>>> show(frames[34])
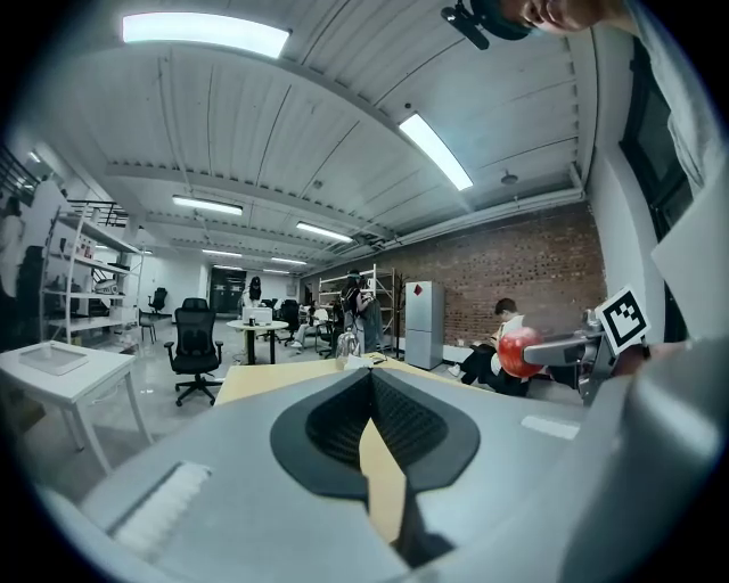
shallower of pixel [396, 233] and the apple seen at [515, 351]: the apple seen at [515, 351]
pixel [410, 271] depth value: 12.0 ft
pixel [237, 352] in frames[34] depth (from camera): 9.3 ft
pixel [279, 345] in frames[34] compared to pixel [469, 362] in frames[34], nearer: pixel [469, 362] in frames[34]
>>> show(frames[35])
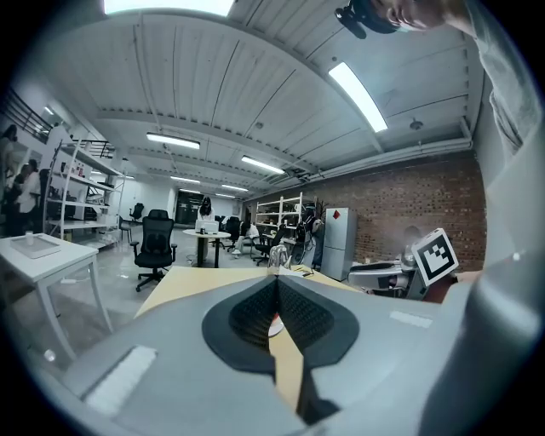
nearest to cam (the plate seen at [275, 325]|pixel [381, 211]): the plate seen at [275, 325]
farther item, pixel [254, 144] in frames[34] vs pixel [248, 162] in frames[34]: pixel [248, 162] in frames[34]
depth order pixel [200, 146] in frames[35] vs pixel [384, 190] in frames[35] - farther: pixel [200, 146] in frames[35]
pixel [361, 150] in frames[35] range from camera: 7.7 ft
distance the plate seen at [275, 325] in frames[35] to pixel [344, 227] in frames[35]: 7.8 ft
